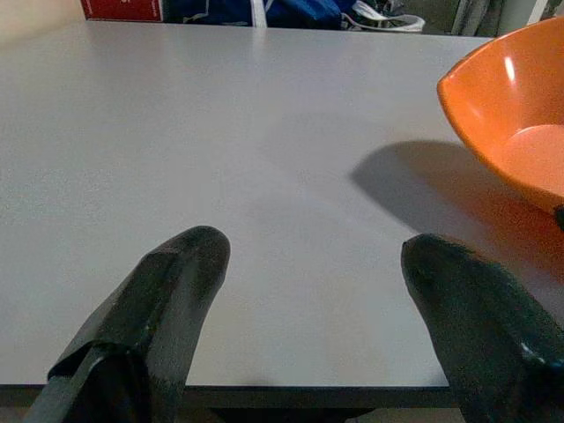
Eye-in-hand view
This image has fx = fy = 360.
Query: I'd like the distance from the camera to the spot at x=351, y=343. Use a full sentence.
Result: The spot at x=351, y=343 sits 6.0 inches from the camera.
Query: Please tell me the depth of the spot at x=63, y=227 as seen from the camera. Use a full sentence.
Result: The photo places the spot at x=63, y=227 at a depth of 8.1 inches.
Query: From where the camera stands, is the spot at x=263, y=396 or the spot at x=478, y=332 closer? Use a full sentence.
Result: In the depth comparison of the spot at x=263, y=396 and the spot at x=478, y=332, the closer one is the spot at x=478, y=332.
Query: At what distance from the camera does the spot at x=159, y=119 appear? Use a full sentence.
Result: Measured from the camera, the spot at x=159, y=119 is 13.1 inches away.
Query: Could you estimate how far the spot at x=189, y=186 is from the camera? Use a full sentence.
Result: The photo places the spot at x=189, y=186 at a depth of 9.6 inches.
Query: What's the range from the camera to the spot at x=248, y=123? Use a full sentence.
Result: The depth at the spot at x=248, y=123 is 13.0 inches.
